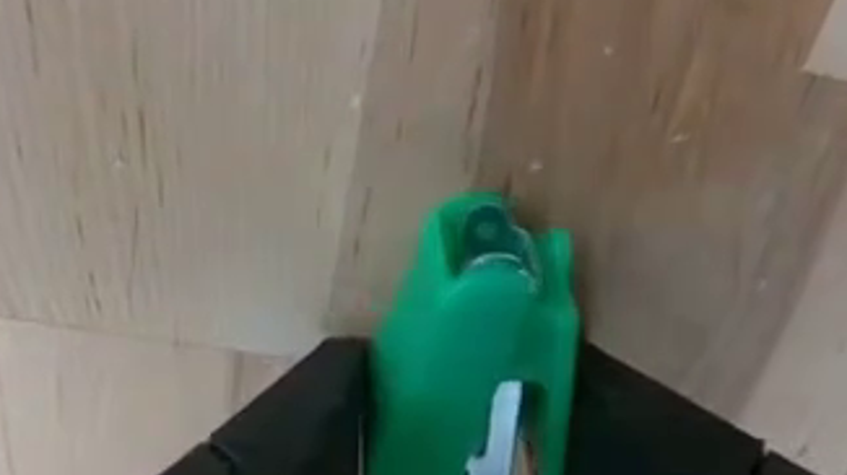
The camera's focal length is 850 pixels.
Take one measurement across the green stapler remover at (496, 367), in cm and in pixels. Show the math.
True size ≈ 2.3 cm
Edges: (369, 361), (574, 371)
Apparent size = √((574 − 369)² + (371 − 361)²) = 205 px
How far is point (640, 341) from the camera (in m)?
0.103
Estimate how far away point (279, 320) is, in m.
0.101
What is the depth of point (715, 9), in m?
0.081
